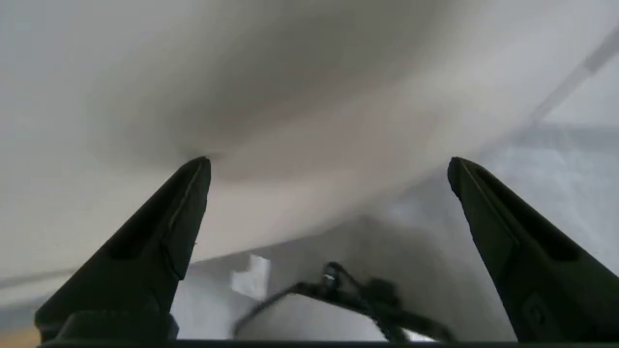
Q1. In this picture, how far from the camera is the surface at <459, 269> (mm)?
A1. 620 millimeters

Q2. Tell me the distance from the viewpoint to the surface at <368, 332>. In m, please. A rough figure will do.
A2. 0.46 meters

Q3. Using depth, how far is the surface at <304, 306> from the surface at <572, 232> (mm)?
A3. 495 millimeters

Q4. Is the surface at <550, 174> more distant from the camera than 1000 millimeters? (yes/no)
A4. no

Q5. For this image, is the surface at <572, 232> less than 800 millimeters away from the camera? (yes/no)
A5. yes

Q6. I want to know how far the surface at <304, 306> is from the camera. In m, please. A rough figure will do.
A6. 0.49 meters

